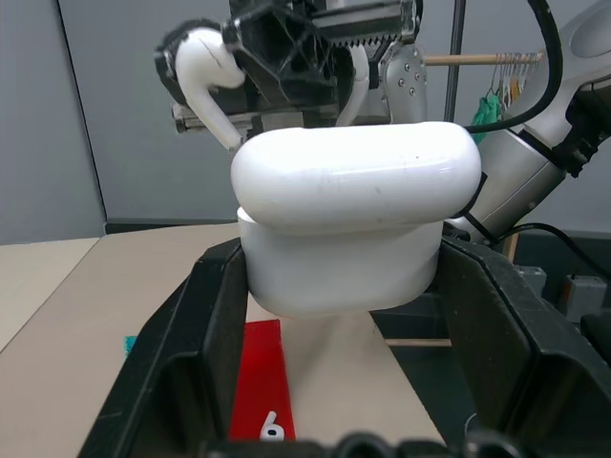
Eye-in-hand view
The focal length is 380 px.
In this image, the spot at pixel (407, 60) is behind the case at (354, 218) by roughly 0.167m.
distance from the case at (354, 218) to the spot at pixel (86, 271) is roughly 0.582m
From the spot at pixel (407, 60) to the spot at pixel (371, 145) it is 0.199m.
